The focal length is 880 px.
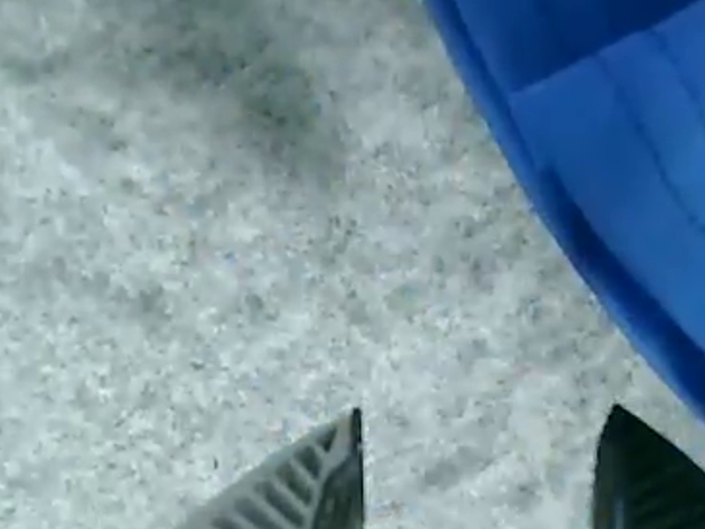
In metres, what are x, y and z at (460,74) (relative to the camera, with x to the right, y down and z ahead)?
(0.016, -0.028, 0.128)

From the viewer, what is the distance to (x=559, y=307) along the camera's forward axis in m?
0.158

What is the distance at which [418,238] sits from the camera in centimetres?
14.5

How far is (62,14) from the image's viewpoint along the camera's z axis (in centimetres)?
11.8

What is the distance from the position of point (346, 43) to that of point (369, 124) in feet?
0.043

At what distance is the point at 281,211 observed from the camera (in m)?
0.138

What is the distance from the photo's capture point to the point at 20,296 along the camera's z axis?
5.53 inches

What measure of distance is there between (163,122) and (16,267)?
0.033 m

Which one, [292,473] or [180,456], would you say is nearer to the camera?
[292,473]

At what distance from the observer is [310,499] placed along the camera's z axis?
0.106 meters

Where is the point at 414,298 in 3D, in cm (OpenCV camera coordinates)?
(1.1, 0.6, 15.1)

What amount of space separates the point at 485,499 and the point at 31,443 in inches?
3.51

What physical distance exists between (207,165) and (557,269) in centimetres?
6.3

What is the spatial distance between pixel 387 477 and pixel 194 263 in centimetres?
6.3

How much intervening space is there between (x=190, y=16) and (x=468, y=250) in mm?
58

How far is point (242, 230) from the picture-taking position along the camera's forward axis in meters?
0.140

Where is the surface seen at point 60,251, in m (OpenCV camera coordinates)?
(-0.044, -0.002, 0.137)

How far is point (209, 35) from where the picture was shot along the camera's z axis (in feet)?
0.398

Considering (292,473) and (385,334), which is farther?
(385,334)

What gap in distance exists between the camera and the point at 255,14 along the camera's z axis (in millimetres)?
121
